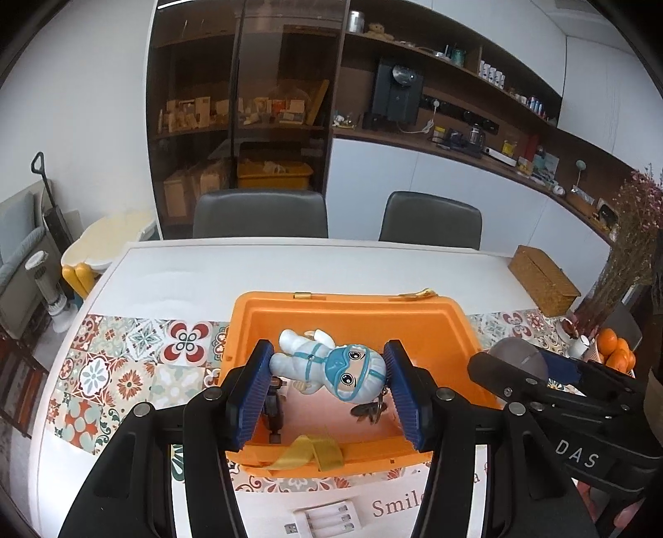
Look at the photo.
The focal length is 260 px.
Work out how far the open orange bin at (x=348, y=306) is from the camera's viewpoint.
Approx. 0.311 metres

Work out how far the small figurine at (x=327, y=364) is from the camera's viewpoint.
Approx. 0.106 metres

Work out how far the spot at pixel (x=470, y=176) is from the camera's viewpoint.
Approx. 1.085 metres

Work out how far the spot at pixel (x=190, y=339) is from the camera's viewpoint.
Approx. 0.395 metres

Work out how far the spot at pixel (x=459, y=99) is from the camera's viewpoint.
Approx. 1.153 metres

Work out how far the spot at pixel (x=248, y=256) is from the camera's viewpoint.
Approx. 0.602 metres

